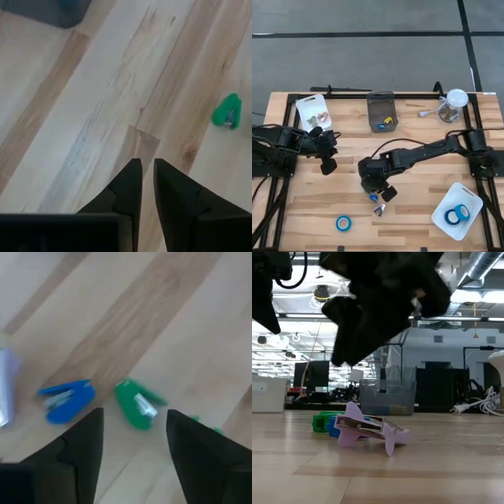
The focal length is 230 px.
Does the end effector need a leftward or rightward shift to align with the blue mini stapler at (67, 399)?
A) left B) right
A
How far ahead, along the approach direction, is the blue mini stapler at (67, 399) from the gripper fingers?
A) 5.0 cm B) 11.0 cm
A
